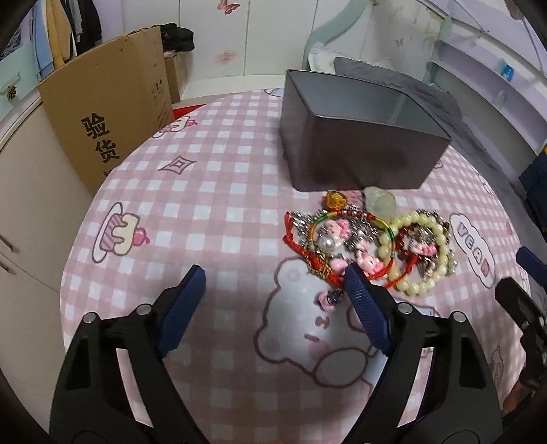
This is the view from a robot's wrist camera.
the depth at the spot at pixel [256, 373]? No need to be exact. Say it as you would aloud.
Nine centimetres

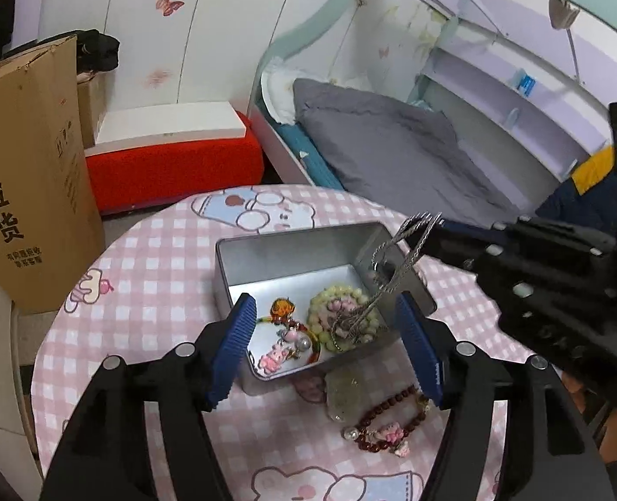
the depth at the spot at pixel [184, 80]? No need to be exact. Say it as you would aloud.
Ninety-five centimetres

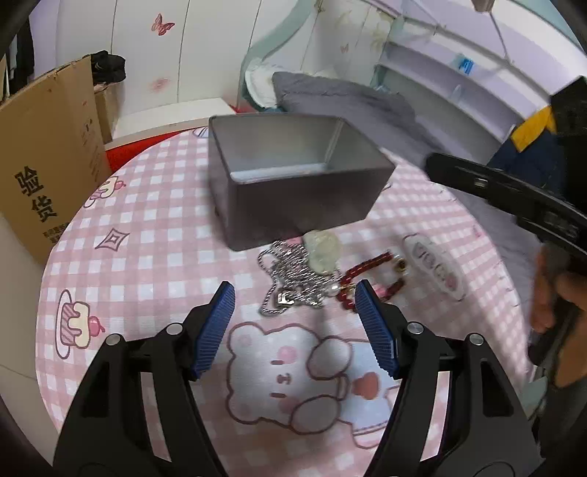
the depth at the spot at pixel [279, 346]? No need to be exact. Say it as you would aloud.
Thirteen centimetres

